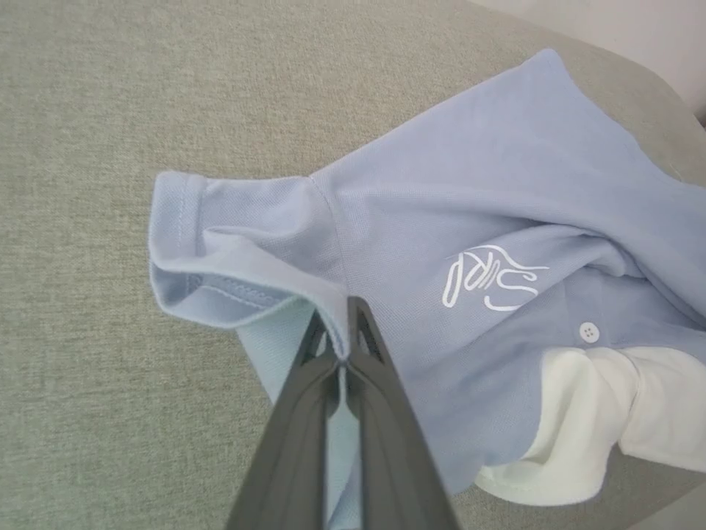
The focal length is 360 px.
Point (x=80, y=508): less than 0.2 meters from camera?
Yes.
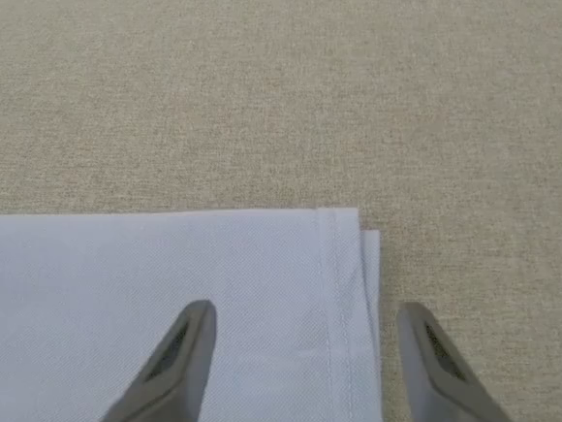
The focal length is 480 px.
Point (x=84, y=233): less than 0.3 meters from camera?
Yes.
